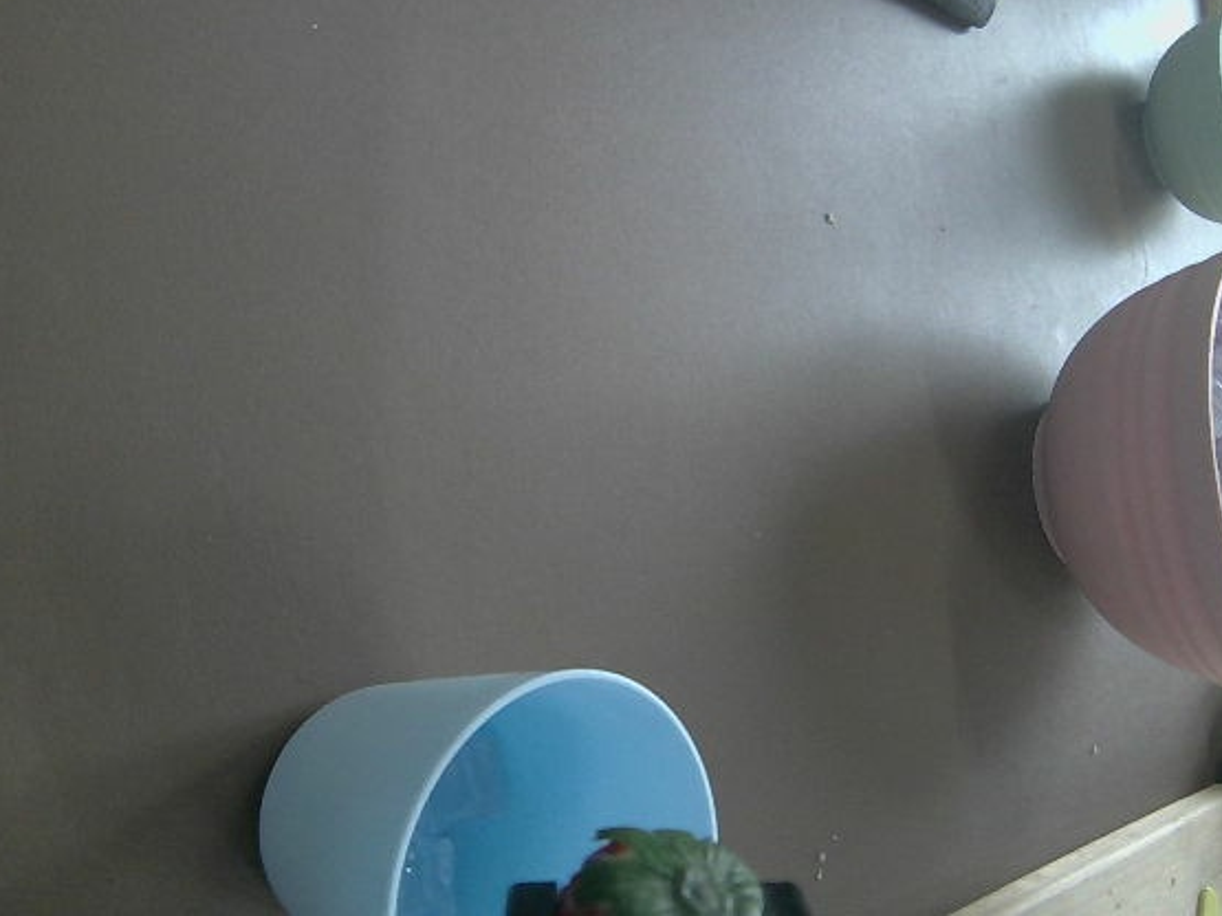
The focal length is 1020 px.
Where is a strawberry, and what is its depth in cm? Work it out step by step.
Location: (668, 879)
Endpoints: (577, 871), (754, 871)
Apparent span = 754 − 577 = 177 px
Actual span ≈ 2.4 cm
Depth = focal length × actual span ÷ apparent span = 1020 × 2.4 ÷ 177 = 13.8 cm
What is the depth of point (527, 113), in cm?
31.7
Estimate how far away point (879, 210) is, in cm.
43.1
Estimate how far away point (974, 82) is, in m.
0.498
